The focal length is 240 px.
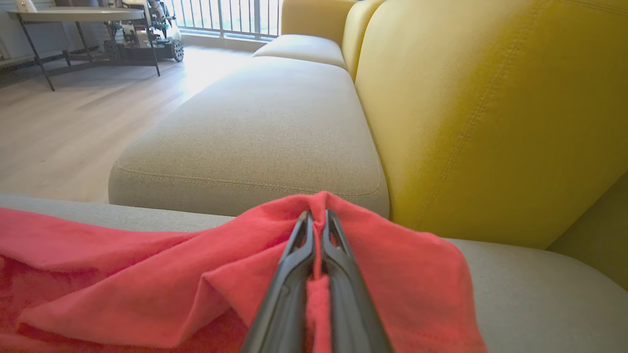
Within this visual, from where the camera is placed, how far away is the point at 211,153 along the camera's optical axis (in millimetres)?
502

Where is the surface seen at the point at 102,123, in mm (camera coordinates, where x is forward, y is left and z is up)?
(1256, 1117, 275)

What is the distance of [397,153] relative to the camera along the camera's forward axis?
52.4cm

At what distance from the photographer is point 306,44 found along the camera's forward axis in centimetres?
169.6

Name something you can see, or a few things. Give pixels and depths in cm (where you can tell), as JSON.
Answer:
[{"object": "garment", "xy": [147, 275]}, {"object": "yellow backrest", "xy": [490, 98], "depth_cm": 30.1}]

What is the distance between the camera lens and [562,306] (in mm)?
277

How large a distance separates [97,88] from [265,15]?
2059mm

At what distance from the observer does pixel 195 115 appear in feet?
2.05

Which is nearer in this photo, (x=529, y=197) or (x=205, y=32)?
(x=529, y=197)

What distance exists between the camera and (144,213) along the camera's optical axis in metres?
0.35

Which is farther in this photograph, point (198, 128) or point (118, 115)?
point (118, 115)

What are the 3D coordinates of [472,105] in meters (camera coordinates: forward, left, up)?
(0.322, -0.210, 0.093)

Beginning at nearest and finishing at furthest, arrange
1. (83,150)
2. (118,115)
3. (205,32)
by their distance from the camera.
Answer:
(83,150)
(118,115)
(205,32)

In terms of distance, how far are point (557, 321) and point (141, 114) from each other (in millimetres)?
1761

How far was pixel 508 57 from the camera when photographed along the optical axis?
0.926 feet

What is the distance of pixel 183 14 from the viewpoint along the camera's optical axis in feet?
9.70

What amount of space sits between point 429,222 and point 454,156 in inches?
4.88

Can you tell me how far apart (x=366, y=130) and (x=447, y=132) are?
0.34 meters
